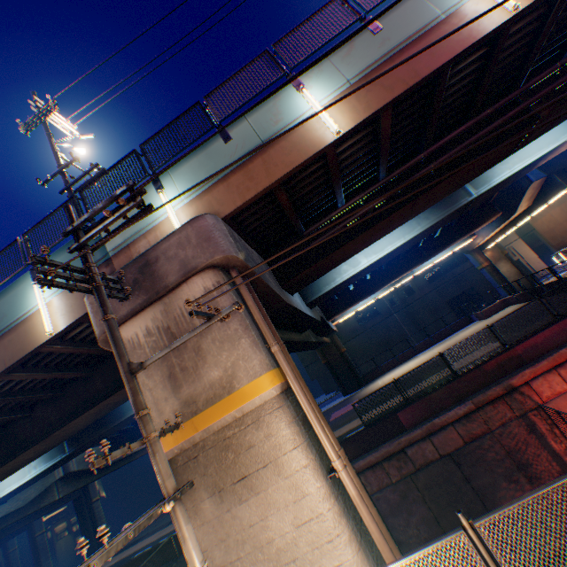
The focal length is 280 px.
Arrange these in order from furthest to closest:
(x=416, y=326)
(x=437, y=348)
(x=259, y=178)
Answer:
(x=416, y=326), (x=437, y=348), (x=259, y=178)

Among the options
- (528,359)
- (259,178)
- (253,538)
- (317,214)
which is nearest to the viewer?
(253,538)

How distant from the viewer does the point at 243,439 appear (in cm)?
584

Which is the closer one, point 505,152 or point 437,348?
point 505,152

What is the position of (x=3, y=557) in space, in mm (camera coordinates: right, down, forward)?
(-74612, 72962, 75438)

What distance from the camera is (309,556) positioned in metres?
5.13

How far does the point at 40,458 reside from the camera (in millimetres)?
18125

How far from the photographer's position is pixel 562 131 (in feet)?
46.9

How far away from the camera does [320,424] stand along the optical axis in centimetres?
596

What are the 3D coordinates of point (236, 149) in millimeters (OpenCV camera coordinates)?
(-1362, -3858, 8148)

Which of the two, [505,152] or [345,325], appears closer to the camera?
[505,152]

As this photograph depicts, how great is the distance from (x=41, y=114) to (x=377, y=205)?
1390 cm

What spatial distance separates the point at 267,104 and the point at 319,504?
9.77 m

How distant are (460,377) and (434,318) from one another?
113ft

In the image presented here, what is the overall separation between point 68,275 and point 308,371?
4444 cm

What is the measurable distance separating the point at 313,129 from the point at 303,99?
3.36 feet

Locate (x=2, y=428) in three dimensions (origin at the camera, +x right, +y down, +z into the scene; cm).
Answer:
(-1249, 643, 1259)

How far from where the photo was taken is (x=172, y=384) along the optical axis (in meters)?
6.41

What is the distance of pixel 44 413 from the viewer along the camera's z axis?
1220 centimetres

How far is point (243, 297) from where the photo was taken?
7004 millimetres

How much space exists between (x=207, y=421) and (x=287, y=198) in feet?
20.7

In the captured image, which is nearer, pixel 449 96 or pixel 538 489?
pixel 538 489

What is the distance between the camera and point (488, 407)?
1234cm
